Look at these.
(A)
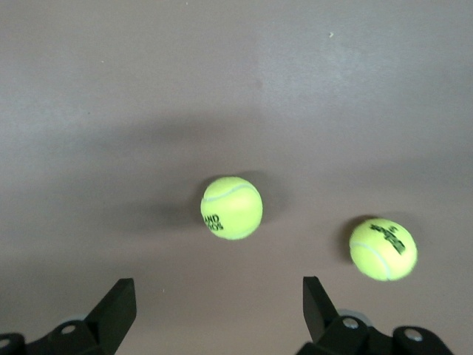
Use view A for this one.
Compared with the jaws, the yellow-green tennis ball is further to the right in the image.
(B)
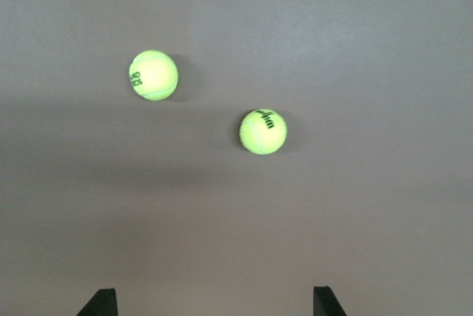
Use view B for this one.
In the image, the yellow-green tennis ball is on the left.
